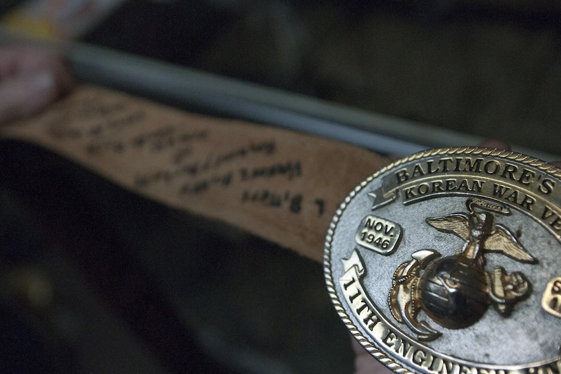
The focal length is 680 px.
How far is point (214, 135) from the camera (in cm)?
26.8
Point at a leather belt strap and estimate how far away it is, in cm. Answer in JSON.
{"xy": [206, 163], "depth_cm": 25.9}
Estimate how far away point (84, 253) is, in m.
0.294
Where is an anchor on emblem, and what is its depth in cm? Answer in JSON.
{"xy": [459, 274], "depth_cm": 18.6}
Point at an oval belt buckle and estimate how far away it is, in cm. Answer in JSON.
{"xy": [490, 276], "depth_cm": 18.5}
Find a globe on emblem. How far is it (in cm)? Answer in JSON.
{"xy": [454, 291], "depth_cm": 18.3}
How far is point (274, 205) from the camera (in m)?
0.238
